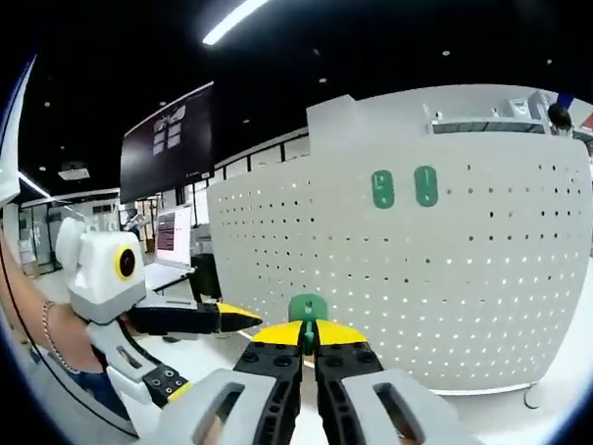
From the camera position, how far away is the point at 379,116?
93.41 inches

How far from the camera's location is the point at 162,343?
387 mm

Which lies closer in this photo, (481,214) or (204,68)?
(481,214)

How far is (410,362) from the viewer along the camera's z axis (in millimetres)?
216

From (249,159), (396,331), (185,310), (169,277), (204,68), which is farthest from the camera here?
(249,159)

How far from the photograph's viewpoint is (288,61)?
6.555ft

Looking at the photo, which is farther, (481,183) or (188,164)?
(188,164)

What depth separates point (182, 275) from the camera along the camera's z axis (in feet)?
2.073

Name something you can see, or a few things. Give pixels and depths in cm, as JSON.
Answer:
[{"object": "dark wall screen", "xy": [166, 140], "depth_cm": 61.9}, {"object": "pegboard", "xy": [469, 277], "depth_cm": 16.8}]

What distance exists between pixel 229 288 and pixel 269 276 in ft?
0.507

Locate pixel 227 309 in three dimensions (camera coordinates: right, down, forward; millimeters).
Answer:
(-65, 81, 175)

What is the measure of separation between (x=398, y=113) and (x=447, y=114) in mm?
678

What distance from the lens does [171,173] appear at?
2.039ft

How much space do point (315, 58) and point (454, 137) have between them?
261.8cm

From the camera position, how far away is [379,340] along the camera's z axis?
24.4 cm

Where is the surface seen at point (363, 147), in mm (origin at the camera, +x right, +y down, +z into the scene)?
(80, -92, 232)

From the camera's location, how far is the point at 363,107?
8.172 feet

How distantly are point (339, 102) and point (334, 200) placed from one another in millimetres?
2940
